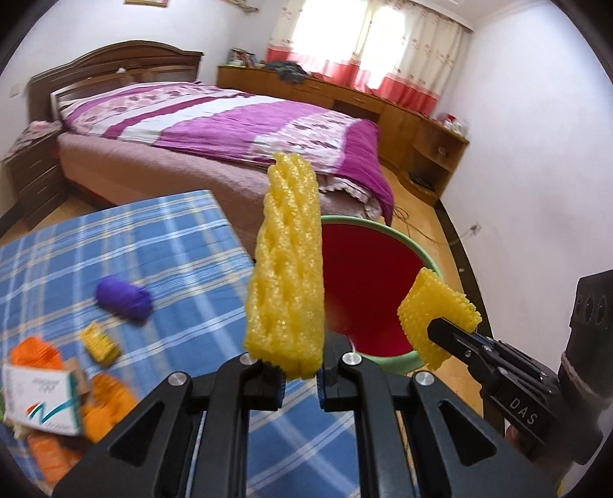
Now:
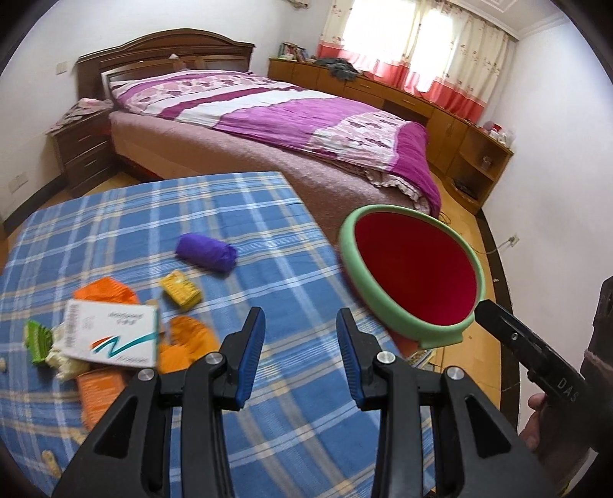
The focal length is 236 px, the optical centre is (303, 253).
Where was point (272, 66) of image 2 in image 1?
[220, 74]
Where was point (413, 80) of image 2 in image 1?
[364, 78]
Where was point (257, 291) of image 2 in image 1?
[175, 339]
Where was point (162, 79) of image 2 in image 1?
[109, 96]
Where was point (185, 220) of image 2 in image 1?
[106, 260]
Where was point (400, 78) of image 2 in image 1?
[350, 76]
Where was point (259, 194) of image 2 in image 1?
[183, 220]
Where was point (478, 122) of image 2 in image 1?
[431, 114]
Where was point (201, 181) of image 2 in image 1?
[125, 211]
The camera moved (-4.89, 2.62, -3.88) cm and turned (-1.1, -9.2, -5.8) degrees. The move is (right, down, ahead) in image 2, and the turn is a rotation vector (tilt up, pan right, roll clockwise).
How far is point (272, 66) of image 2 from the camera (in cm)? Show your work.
Match in image 1: (220, 74)
Lens distortion: too large to triangulate
Depth ≈ 255.9 cm
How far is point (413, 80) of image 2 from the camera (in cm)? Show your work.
Match in image 1: (364, 78)
Lens distortion: too large to triangulate
Depth ≈ 218.7 cm
